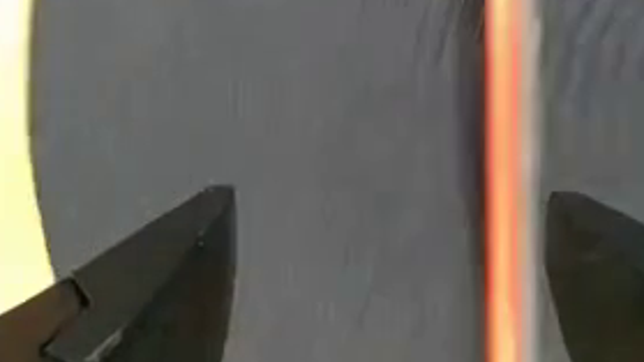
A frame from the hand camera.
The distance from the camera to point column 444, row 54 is 17.7 cm.
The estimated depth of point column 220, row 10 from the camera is 18.8 cm.
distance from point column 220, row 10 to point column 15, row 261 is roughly 9.5 cm
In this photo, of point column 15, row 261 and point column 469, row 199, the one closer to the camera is point column 469, row 199.
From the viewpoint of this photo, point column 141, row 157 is 19.8 cm away.
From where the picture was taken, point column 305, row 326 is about 19.6 cm away.
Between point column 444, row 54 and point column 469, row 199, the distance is 3.5 cm.
